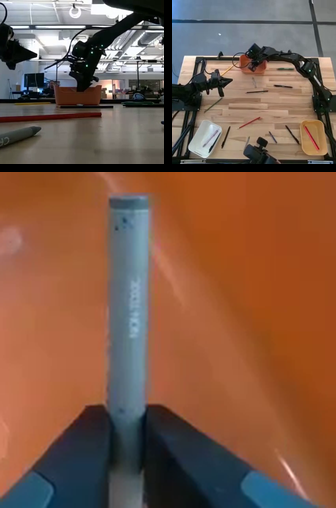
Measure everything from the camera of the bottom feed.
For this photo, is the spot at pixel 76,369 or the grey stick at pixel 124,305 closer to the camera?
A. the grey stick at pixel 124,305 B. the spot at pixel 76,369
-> A
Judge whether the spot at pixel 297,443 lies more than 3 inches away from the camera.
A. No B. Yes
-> B
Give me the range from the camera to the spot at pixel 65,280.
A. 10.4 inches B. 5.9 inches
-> B
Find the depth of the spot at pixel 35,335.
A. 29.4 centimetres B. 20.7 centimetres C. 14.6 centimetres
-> C
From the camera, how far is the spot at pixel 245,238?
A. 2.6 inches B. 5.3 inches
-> B
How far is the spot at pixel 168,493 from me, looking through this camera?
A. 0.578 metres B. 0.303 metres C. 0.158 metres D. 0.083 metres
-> D
